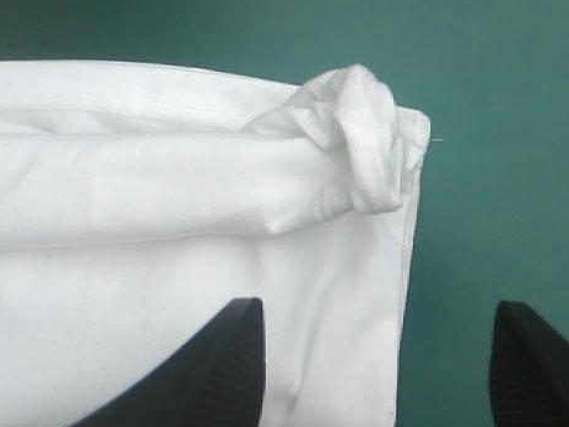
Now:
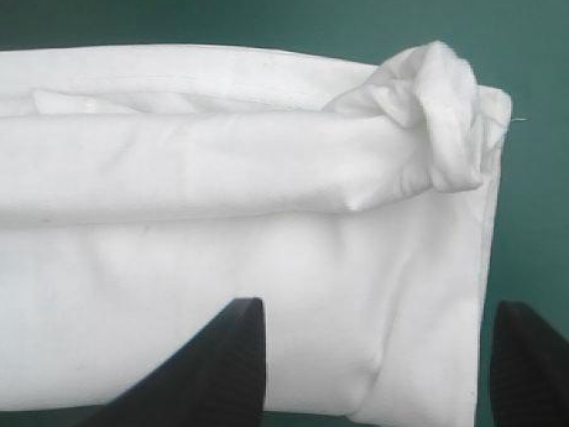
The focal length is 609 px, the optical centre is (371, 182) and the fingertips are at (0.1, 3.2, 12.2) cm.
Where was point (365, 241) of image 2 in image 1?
[284, 264]
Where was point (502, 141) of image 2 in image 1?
[422, 162]
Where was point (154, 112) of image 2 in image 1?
[58, 131]
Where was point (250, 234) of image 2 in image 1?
[162, 260]
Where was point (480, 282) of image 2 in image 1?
[400, 302]
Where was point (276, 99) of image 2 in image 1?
[193, 119]
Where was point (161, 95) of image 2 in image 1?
[67, 114]
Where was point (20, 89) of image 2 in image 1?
out of view
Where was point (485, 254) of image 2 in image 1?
[405, 273]
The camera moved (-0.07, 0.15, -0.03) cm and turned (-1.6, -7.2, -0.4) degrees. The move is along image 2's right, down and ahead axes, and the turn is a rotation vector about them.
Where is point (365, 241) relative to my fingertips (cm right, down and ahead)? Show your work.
Match in image 1: (284, 264)
Lens distortion: small
With the camera's turn undone = (284, 264) rotated by (1.6, 7.2, 0.4) degrees = (361, 246)
Disparity in y = 246 - 241 = 5 px, too small to triangulate
Depth ≈ 24.0 cm
Right of the camera = (x - centre x) · depth / focal length = (365 - 371) · 24.0 / 609 = -0.2 cm
Down from the camera = (y - centre y) · depth / focal length = (241 - 182) · 24.0 / 609 = 2.3 cm
From the fingertips = (right, down, depth) - fingertips = (-0.2, 2.3, 24.0) - (0.1, 3.2, 12.2) = (-0.3, -0.9, 11.8) cm
Between the fingers? no
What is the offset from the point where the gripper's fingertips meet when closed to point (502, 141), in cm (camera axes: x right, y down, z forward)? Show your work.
Match in image 1: (422, 162)
Lens distortion: small
With the camera's turn undone = (422, 162) rotated by (1.6, 7.2, 0.4) degrees = (501, 145)
Disparity in y = 145 - 141 = 4 px, too small to triangulate
Depth ≈ 25.1 cm
Right of the camera = (x - centre x) · depth / focal length = (502 - 371) · 25.1 / 609 = 5.4 cm
Down from the camera = (y - centre y) · depth / focal length = (141 - 182) · 25.1 / 609 = -1.7 cm
From the fingertips = (right, down, depth) - fingertips = (5.4, -1.7, 25.1) - (0.1, 3.2, 12.2) = (5.3, -4.9, 12.9) cm
Between the fingers? no
